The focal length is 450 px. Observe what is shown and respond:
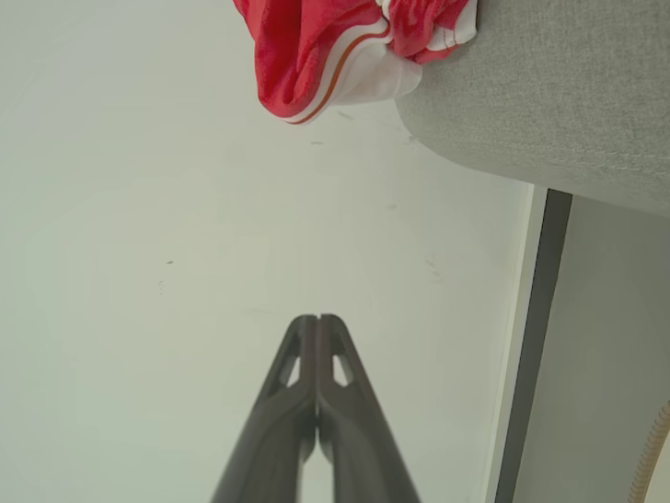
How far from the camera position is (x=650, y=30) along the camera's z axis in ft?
0.491

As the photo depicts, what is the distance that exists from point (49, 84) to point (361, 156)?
1.259 ft

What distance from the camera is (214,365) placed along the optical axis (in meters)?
0.682

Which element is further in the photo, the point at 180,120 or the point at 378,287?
the point at 378,287

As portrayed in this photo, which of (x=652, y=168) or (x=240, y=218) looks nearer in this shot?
(x=652, y=168)

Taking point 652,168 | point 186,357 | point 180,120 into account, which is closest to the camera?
point 652,168

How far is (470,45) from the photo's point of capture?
0.862 feet

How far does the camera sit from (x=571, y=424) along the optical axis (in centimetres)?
66.7

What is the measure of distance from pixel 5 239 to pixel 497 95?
0.624 m

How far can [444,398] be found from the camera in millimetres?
753

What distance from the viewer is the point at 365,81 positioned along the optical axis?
29.4 centimetres

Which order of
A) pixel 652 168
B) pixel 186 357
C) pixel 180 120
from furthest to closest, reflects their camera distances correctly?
pixel 186 357 > pixel 180 120 > pixel 652 168

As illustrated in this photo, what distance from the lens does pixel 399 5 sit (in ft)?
0.752

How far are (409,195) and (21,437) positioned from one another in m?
0.715

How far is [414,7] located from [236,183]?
1.359 feet

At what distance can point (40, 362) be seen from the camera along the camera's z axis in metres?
0.641

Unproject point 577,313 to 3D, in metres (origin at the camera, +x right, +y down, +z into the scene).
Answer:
(0.368, 0.094, 0.663)

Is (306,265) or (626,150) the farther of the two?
(306,265)

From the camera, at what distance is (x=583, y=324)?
65.1cm

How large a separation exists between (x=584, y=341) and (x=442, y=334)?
20.9cm

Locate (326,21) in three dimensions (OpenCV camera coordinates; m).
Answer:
(-0.004, -0.118, 0.249)

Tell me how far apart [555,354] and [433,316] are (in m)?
0.216

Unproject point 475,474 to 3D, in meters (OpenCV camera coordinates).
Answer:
(0.276, 0.435, 0.813)
